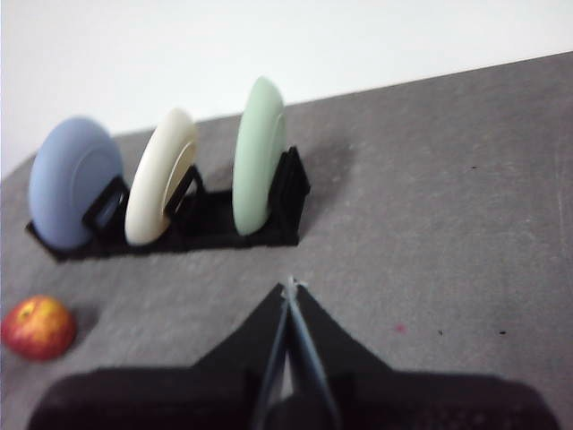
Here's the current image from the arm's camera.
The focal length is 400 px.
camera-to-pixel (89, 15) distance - 78.0 cm.
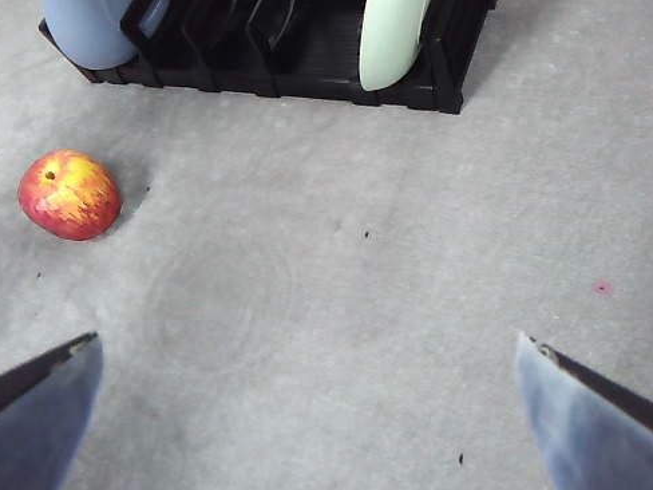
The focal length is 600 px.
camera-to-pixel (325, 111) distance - 50.6 cm.
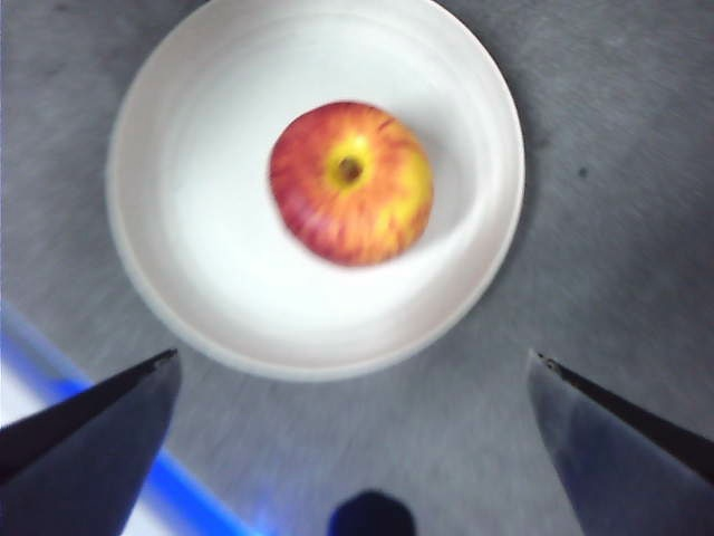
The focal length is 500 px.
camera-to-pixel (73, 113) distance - 28.1 cm.
